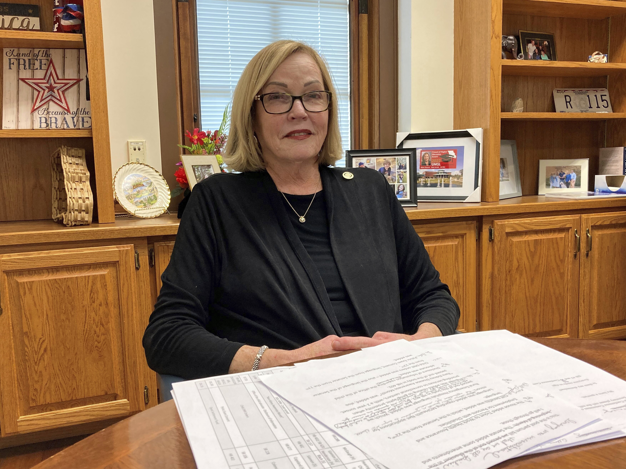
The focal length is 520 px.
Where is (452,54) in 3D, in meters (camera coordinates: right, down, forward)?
(0.74, -0.96, 2.77)

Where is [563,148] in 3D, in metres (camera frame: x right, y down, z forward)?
(1.44, -0.50, 2.98)

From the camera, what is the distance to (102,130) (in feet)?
6.46

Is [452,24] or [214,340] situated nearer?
[214,340]

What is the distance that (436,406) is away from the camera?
0.57 metres

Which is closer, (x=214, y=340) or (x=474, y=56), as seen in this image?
(x=214, y=340)

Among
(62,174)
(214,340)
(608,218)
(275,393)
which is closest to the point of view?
(275,393)

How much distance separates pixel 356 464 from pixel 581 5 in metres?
2.86

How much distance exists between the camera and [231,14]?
2.54 m

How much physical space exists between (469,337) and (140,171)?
5.60 feet

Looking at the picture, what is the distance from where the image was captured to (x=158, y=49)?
2322 millimetres

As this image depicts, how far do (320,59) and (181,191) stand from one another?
1.00 meters

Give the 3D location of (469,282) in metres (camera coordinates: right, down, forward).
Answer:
(0.70, 0.22, 2.33)

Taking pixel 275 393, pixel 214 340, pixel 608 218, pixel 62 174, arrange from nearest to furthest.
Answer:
1. pixel 275 393
2. pixel 214 340
3. pixel 62 174
4. pixel 608 218

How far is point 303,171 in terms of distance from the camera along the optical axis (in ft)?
4.69

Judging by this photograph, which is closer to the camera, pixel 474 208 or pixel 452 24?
pixel 474 208

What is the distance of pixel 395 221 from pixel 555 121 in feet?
6.45

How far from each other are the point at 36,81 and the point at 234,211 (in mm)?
1367

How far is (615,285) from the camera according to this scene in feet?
8.39

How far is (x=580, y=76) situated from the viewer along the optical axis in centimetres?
292

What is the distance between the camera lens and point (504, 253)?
235 centimetres

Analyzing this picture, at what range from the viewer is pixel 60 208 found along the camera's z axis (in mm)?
2073

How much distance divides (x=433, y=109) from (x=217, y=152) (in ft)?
3.95
